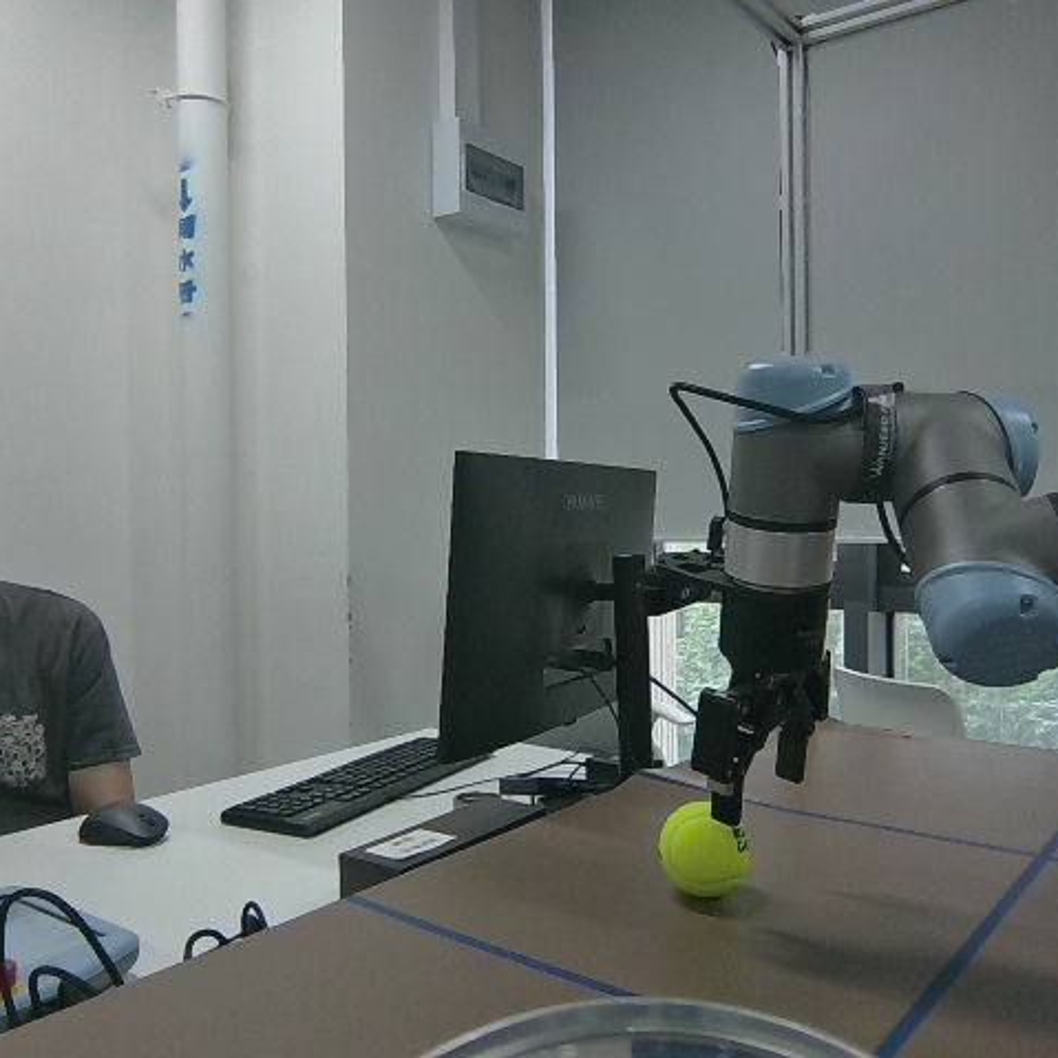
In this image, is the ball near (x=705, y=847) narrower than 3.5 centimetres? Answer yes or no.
No
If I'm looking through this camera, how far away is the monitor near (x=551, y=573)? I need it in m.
1.20 metres
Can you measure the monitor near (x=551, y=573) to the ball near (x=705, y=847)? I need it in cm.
51 centimetres
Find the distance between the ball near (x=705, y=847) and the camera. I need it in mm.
735 millimetres
